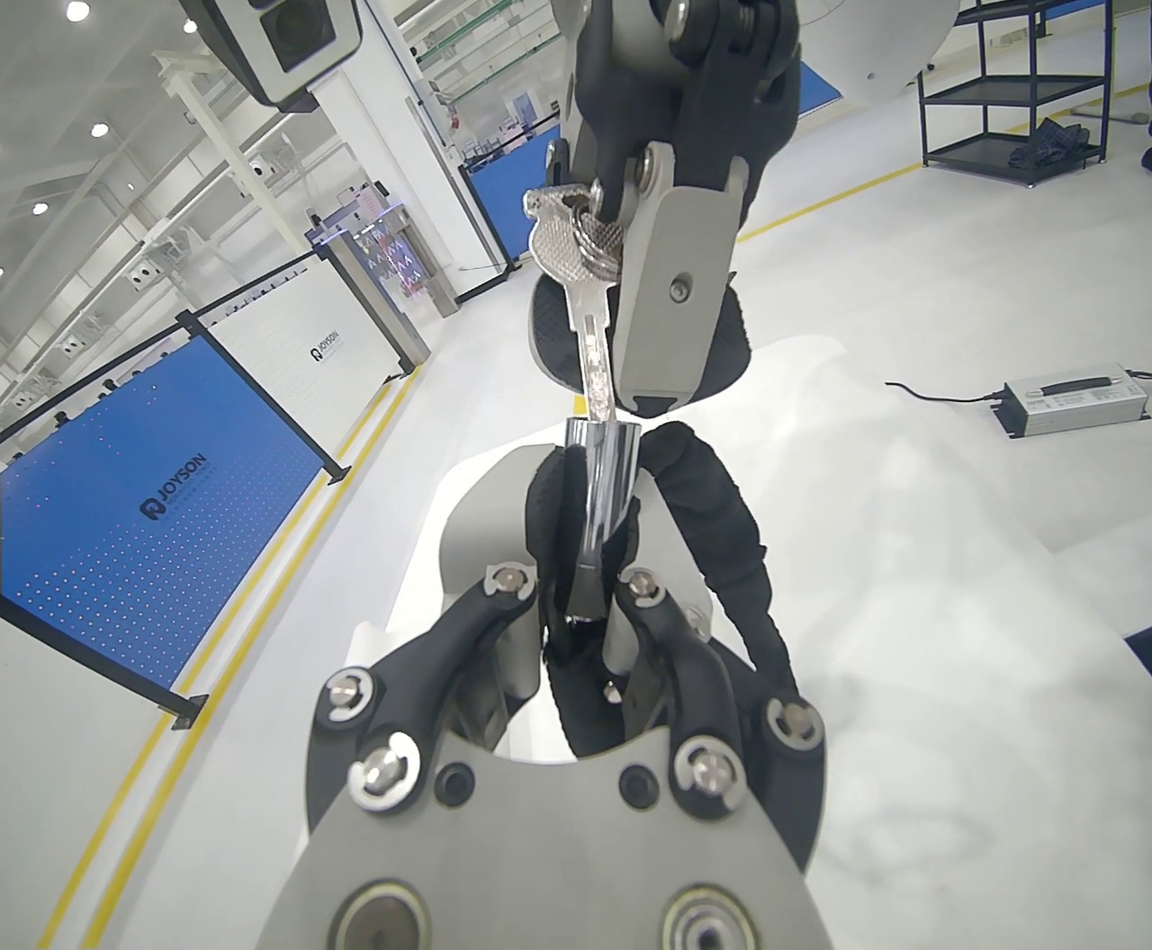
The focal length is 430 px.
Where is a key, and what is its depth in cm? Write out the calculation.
Pixel: (553, 242)
Edge pixels: (552, 187), (615, 405)
Size in pixels = √((615 - 552)² + (405 - 187)²) = 227 px
Real size ≈ 5.6 cm
Distance from the camera = focal length · real size / size in pixels = 430 · 5.6 / 227 = 10.6 cm
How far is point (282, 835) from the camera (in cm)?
106.9
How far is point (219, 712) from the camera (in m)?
1.59
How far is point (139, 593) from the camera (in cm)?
163.1
